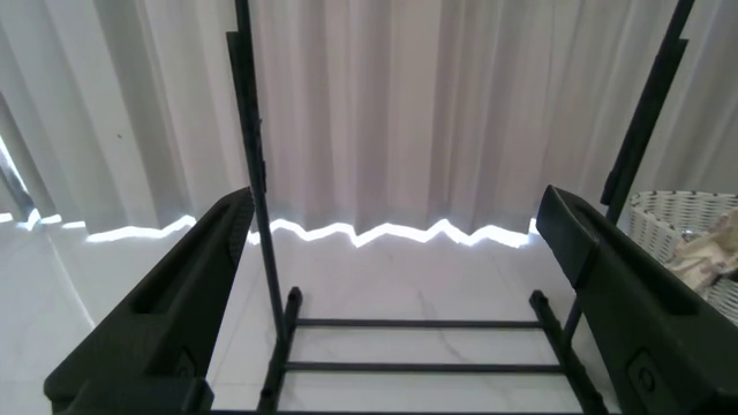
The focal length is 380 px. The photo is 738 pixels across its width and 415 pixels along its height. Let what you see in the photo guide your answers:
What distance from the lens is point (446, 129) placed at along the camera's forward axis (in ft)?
4.129

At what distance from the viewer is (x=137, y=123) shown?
126.3cm

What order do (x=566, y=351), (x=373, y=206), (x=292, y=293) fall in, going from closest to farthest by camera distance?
(x=566, y=351)
(x=292, y=293)
(x=373, y=206)

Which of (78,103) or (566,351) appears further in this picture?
(78,103)

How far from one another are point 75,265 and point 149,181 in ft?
1.160

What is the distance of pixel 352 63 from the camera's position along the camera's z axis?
117.0 centimetres

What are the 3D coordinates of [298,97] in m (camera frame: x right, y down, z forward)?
(-0.225, -0.369, 1.240)

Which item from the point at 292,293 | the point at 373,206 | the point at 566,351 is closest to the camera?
the point at 566,351

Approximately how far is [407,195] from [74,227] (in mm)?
1245

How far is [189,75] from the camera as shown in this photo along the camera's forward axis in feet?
3.940

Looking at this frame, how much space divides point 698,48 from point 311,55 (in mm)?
1149

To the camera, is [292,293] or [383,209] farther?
[383,209]

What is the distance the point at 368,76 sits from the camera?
1.188m

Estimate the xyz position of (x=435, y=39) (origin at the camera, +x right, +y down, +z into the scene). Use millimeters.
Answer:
(205, -506, 1118)

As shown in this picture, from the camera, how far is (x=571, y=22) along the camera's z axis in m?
1.088

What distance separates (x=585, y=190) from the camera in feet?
4.396

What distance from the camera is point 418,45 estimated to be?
1.136 metres

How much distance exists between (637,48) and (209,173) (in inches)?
57.25

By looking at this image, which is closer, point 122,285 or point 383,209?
point 122,285

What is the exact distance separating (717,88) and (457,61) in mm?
820

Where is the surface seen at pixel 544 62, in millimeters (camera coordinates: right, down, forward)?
(545, -448, 1142)

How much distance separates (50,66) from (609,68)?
5.719ft

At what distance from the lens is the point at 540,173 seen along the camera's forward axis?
1.318 m
